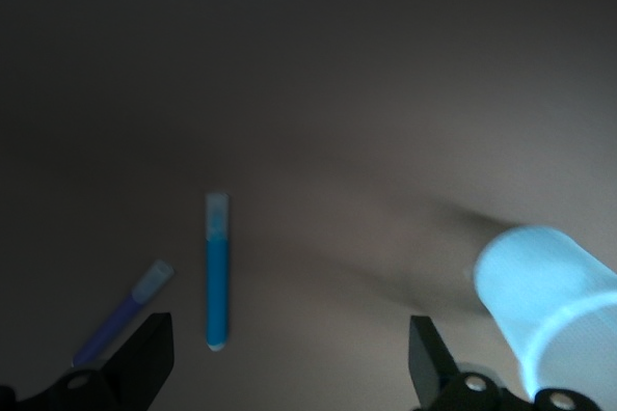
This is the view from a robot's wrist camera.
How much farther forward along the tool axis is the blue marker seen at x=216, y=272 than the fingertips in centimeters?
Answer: 14.4
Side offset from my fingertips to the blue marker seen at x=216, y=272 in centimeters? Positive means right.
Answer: -6.9
